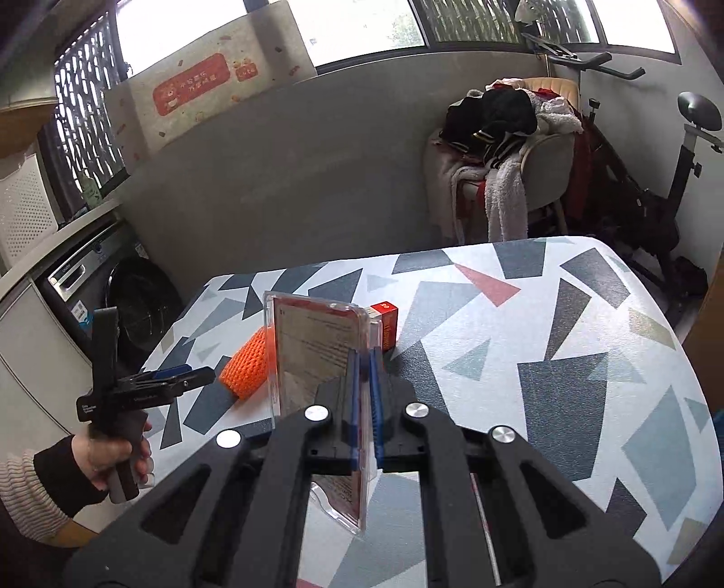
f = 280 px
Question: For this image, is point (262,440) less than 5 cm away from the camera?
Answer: no

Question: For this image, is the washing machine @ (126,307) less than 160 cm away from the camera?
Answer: yes

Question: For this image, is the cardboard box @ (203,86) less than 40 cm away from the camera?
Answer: no

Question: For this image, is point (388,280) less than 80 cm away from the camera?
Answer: yes

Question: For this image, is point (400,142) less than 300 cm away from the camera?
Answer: yes

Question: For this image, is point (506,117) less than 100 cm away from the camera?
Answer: yes

